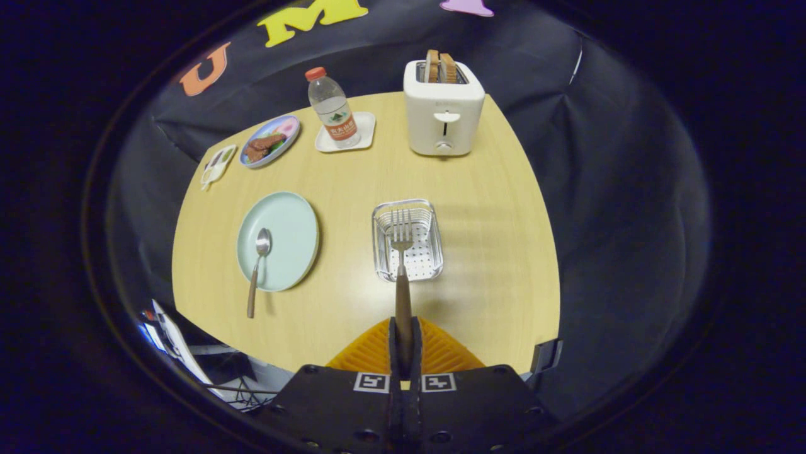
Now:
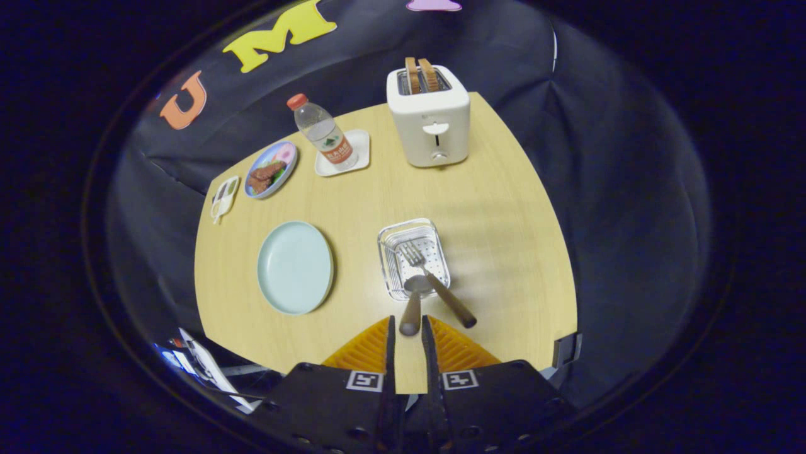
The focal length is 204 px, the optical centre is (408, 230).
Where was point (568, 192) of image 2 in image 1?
[561, 203]
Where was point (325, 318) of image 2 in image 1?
[302, 298]
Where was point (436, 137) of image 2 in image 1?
[444, 126]
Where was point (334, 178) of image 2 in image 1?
[333, 155]
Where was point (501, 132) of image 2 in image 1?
[507, 134]
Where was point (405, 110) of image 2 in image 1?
[419, 95]
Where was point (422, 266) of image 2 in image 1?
[411, 252]
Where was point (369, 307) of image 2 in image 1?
[352, 289]
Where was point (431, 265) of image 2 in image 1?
[421, 252]
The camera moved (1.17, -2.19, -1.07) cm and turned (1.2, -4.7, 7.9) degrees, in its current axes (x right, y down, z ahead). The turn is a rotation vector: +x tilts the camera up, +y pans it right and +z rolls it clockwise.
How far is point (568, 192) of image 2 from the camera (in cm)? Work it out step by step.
Same point in image 1: (561, 203)
Lens distortion: too large to triangulate
Depth by eye ≈ 51.7 cm
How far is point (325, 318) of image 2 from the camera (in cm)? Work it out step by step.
Same point in image 1: (302, 298)
Lens distortion: too large to triangulate
Depth by eye ≈ 31.9 cm
